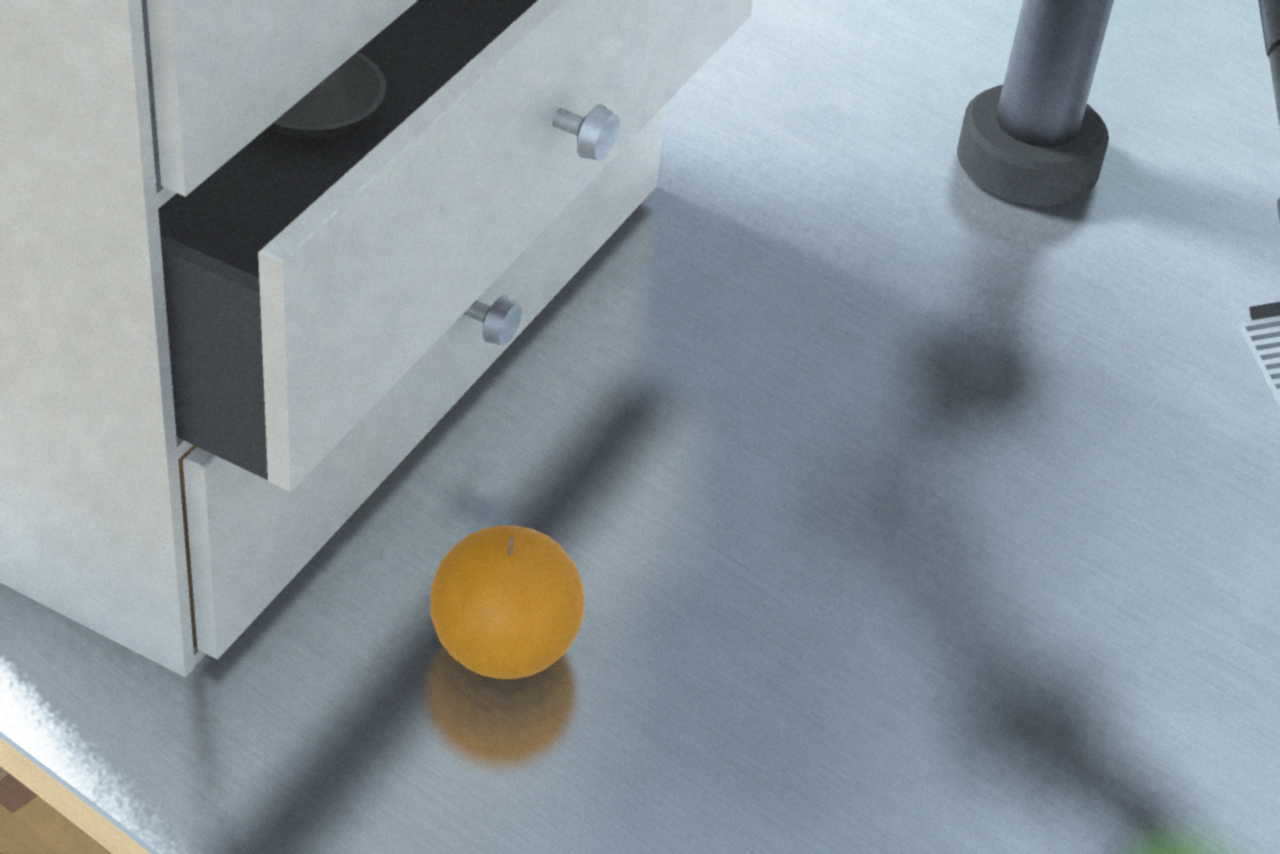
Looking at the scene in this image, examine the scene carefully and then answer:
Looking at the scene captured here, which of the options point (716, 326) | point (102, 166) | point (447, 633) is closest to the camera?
point (102, 166)

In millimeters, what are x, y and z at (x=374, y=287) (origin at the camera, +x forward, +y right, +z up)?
(1018, -117, 62)

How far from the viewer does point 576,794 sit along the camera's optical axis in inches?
43.68

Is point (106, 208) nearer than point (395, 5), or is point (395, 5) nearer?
point (106, 208)

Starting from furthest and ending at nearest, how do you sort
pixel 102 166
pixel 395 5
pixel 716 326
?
1. pixel 716 326
2. pixel 395 5
3. pixel 102 166

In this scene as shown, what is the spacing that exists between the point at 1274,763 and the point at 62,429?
2.023ft

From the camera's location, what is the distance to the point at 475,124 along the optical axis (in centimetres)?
104.5

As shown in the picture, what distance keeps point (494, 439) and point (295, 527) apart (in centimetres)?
15.8

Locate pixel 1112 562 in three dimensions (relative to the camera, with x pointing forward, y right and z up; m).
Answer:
(1.251, 0.256, -0.074)

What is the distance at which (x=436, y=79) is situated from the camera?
4.112 feet

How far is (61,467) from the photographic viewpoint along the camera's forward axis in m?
1.082

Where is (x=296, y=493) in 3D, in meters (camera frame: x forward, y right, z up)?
(1.144, -0.171, -0.033)

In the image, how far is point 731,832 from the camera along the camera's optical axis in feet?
3.612

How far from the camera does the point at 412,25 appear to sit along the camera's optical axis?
1288 millimetres

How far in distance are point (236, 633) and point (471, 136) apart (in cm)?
28.4

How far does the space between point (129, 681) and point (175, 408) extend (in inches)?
6.89

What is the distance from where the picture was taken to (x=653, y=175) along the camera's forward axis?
4.679ft

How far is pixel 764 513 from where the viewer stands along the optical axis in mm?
1256

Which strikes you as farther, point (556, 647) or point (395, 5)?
point (556, 647)

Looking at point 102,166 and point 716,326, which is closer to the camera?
point 102,166

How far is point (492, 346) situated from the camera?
4.265ft

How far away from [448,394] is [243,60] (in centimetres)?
36.3

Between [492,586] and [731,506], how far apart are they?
0.630 feet
